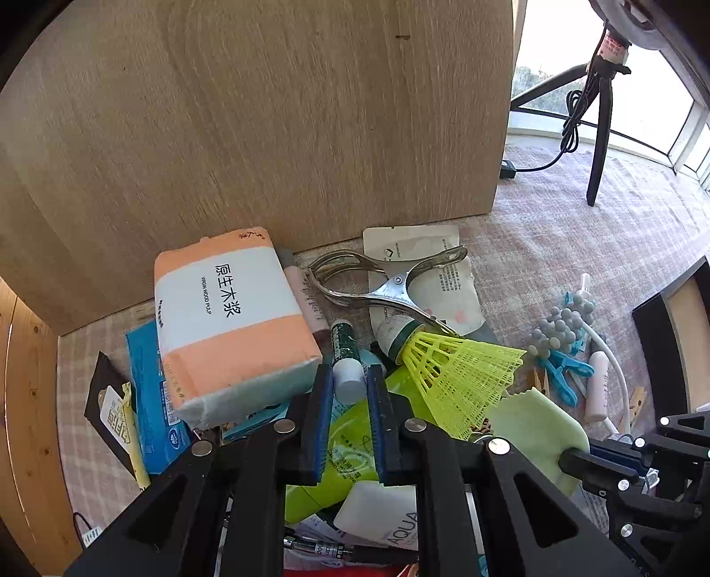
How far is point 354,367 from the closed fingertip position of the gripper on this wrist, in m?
0.012

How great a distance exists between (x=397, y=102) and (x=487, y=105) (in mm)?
66

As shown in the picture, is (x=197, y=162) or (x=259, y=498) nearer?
(x=259, y=498)

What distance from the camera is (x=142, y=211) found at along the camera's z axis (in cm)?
14.1

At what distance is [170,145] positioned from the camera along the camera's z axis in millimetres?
116

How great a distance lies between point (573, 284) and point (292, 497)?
0.857 feet

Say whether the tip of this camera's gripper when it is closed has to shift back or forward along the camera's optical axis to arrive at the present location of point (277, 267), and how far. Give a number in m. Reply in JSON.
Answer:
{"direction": "forward", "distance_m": 0.025}

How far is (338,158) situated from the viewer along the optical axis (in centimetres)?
15.4

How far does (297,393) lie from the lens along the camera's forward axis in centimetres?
14.3

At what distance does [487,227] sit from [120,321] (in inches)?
14.40

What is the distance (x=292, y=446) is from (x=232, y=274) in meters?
0.104

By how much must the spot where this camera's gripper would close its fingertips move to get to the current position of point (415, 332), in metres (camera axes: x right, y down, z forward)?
(0.037, -0.017, 0.020)

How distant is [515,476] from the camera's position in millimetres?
50

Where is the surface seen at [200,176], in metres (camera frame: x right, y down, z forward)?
(-0.094, -0.077, 0.139)

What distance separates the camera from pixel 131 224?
0.146m

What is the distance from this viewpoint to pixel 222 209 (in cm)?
16.2

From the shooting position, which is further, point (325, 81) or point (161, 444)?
point (161, 444)

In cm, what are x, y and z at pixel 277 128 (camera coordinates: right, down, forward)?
(-4.2, -9.8, 12.9)

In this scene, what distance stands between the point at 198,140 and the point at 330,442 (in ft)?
0.599

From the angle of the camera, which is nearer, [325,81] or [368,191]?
[325,81]

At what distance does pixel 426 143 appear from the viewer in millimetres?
154

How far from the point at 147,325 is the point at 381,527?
218mm

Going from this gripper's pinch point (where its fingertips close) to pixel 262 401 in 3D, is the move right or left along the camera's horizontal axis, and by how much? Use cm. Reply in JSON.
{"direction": "left", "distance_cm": 4.7}

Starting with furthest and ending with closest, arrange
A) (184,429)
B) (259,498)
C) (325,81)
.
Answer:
(184,429), (325,81), (259,498)

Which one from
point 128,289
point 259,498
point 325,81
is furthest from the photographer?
point 128,289

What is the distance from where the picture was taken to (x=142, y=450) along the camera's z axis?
138 mm

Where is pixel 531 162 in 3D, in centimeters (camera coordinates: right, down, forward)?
(22.1, -16.9, 24.7)
